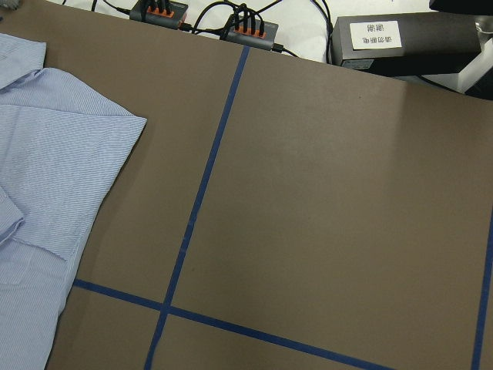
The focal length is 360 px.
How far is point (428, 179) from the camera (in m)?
0.501
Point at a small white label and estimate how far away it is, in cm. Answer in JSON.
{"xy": [368, 35], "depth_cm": 58.7}
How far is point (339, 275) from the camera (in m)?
0.475
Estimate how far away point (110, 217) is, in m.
0.498
